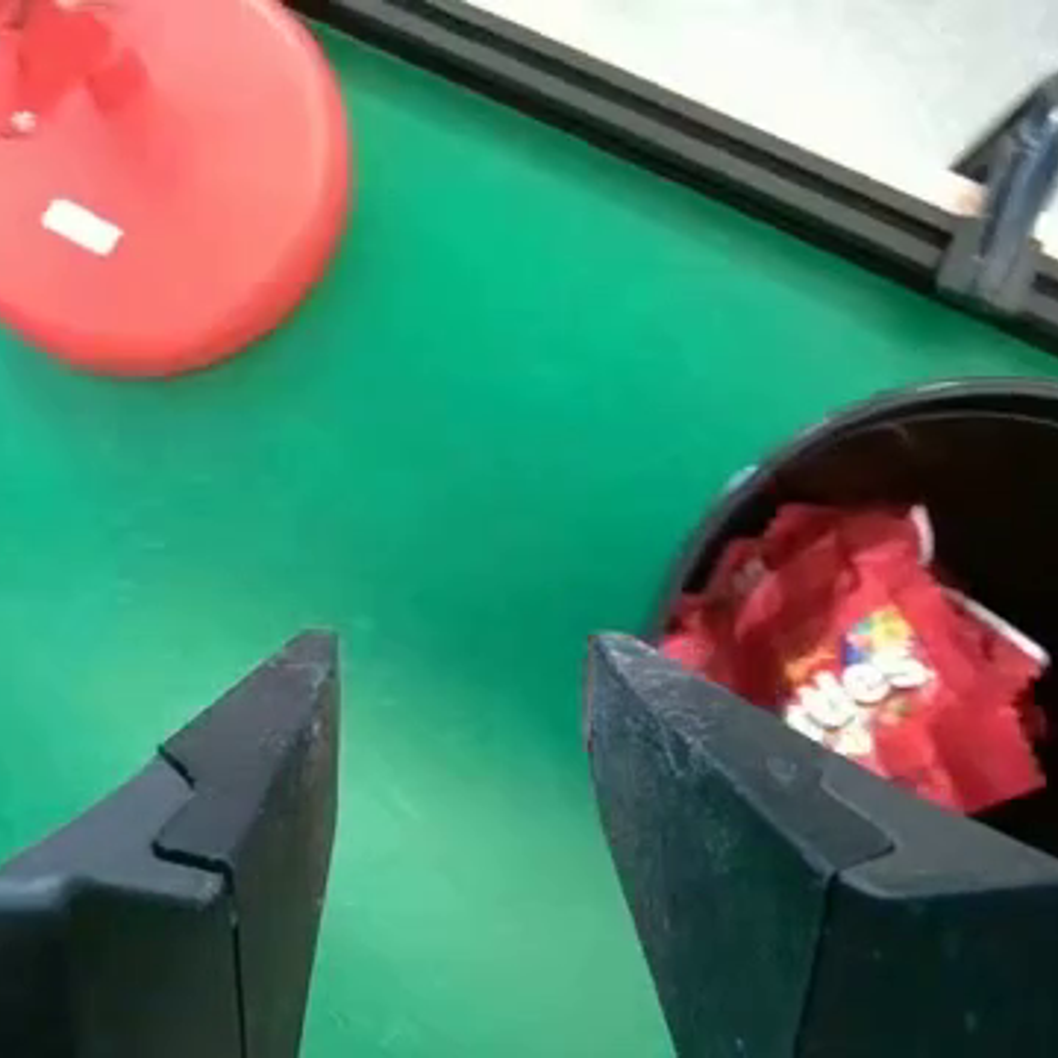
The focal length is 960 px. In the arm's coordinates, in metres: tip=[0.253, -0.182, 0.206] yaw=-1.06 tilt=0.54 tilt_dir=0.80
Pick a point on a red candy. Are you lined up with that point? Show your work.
Red candy: pixel (827, 630)
Going straight down, the gripper lands at: (541, 682)
Offset right in the image ~ 0.073 m
Offset up in the image ~ 0.013 m
Image right, in the arm's axes = (cos(yaw), sin(yaw)) = (cos(-1.06), sin(-1.06)) = (0.489, -0.872)
Image up, in the arm's axes = (-sin(yaw), cos(yaw)) = (0.872, 0.489)
Move = offset right * image right + offset up * image up = 0.073 * (0.489, -0.872) + 0.013 * (0.872, 0.489) = (0.047, -0.057) m
Target = tip + move = (0.253, -0.182) + (0.047, -0.057) = (0.300, -0.239) m
Length of the move = sqrt(0.047**2 + (-0.057)**2) = 0.074 m
Lined up (within 0.02 m)? 0.074 >= 0.02, so no
